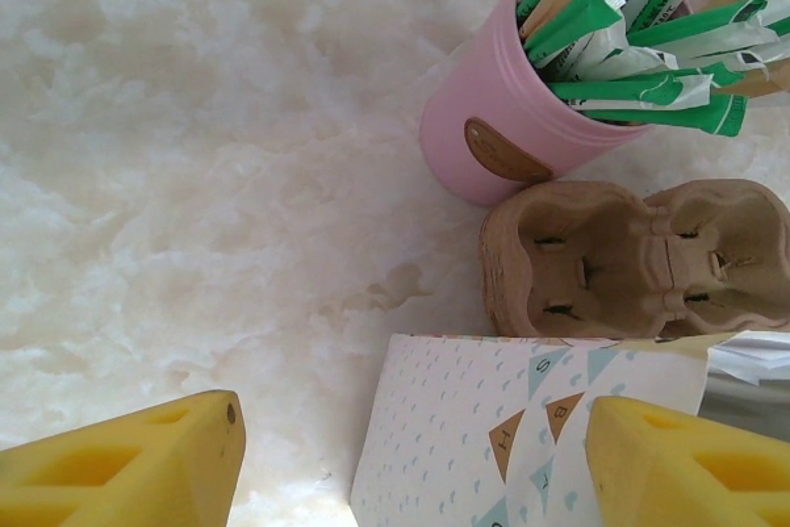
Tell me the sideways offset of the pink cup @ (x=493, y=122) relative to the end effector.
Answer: Roughly 4.2 cm to the right for the pink cup @ (x=493, y=122).
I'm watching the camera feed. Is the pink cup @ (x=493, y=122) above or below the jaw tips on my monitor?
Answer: In the shot, the pink cup @ (x=493, y=122) is above the jaw tips.
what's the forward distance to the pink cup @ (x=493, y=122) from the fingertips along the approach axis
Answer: That'd be 20.6 cm.
